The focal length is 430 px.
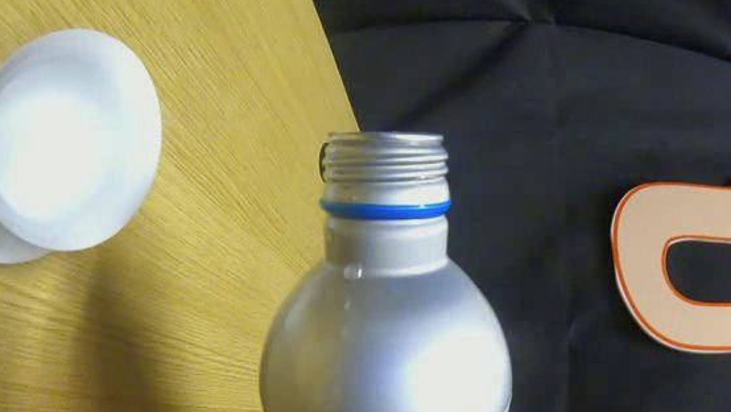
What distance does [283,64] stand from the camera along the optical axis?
418 mm

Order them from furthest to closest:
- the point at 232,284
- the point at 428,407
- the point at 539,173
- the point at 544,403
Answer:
1. the point at 539,173
2. the point at 544,403
3. the point at 232,284
4. the point at 428,407

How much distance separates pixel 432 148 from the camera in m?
0.081

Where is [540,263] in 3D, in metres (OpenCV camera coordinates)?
(0.215, 0.073, 0.483)

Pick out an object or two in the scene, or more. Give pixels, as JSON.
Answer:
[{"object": "tilted water bottle", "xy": [387, 369]}]

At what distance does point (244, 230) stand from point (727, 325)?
549 mm

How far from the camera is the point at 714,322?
35.8 cm

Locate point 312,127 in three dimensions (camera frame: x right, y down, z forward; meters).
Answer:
(-0.061, -0.105, 0.482)

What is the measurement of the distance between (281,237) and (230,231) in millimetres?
84

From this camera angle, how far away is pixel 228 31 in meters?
0.324

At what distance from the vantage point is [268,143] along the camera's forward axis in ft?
1.284

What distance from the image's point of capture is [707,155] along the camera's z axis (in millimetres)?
487

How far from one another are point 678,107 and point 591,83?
0.506 ft

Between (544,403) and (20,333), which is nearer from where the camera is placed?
(20,333)

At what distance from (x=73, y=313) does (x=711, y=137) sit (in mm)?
789

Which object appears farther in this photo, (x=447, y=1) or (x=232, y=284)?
(x=447, y=1)

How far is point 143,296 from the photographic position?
0.226 metres

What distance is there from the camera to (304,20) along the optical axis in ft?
1.538
